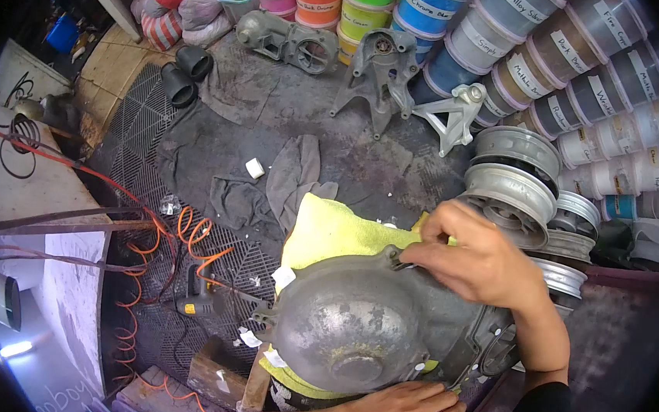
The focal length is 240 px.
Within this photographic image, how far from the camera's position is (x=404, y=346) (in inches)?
7.27

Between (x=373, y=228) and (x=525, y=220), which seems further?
(x=525, y=220)

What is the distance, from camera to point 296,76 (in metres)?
0.769

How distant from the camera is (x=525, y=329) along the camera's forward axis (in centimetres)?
17.0

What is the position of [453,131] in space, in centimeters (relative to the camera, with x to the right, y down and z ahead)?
(39.9, -23.7, 66.0)

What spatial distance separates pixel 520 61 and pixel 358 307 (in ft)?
2.106

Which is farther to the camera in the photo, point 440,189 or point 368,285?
point 440,189

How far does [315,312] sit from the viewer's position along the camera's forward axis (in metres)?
0.189

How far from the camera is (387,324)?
182mm

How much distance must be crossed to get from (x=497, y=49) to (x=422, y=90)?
14.89 inches

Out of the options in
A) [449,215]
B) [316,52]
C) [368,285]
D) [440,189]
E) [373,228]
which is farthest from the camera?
[440,189]

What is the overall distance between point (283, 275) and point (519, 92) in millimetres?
711

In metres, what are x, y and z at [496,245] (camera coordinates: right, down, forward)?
(0.132, 0.032, 0.151)

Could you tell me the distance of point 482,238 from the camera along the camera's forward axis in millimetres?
159

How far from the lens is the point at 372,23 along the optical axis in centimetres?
53.2

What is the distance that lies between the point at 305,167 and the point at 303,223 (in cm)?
49.8

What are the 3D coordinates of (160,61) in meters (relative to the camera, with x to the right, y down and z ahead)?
(-0.799, -0.667, 0.740)

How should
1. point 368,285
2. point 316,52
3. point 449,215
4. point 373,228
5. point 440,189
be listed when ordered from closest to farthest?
1. point 449,215
2. point 368,285
3. point 373,228
4. point 316,52
5. point 440,189

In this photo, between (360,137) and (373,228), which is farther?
(360,137)

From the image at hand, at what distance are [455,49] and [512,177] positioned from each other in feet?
1.220

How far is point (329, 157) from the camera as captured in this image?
770 millimetres

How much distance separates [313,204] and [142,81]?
1.140 metres

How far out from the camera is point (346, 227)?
0.250 metres
